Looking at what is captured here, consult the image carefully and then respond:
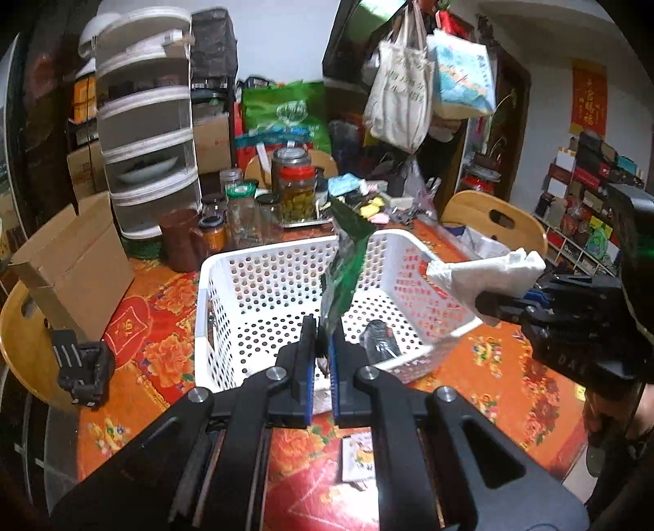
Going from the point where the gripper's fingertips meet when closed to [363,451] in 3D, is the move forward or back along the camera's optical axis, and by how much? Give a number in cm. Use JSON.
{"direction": "forward", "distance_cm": 7.1}

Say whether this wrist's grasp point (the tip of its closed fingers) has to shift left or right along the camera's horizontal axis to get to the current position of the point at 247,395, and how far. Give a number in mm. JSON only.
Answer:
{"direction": "left", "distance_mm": 23}

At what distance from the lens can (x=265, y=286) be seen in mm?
357

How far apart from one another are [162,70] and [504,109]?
8.180ft

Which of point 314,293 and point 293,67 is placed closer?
point 314,293

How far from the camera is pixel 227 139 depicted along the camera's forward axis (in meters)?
0.831

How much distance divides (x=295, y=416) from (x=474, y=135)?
2.478 metres

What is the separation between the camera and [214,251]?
51.2cm

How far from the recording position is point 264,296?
368 millimetres

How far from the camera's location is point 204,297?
0.249 meters

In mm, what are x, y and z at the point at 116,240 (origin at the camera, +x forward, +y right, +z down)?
(372, -400, -34)

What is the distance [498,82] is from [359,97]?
1668 millimetres

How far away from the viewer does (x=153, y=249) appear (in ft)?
1.608

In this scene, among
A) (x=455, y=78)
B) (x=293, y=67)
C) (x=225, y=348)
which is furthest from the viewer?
(x=293, y=67)

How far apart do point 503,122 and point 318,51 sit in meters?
1.818

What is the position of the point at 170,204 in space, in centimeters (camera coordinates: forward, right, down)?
(47.3, -32.9, -11.6)

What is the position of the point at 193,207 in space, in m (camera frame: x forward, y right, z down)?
(0.528, -0.298, -0.118)

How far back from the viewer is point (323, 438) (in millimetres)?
235

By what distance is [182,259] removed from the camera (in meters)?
0.454

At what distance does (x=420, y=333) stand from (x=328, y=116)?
1.054 meters

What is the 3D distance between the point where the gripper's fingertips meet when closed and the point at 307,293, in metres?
0.257

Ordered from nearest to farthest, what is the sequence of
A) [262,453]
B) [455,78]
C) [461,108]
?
[262,453], [455,78], [461,108]

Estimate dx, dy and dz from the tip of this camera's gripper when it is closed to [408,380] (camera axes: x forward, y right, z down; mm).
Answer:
(132, 106, 112)

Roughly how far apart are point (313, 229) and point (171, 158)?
1.271 ft

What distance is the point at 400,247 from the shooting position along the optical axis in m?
0.380

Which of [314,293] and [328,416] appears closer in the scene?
[328,416]

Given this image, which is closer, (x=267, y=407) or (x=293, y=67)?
(x=267, y=407)
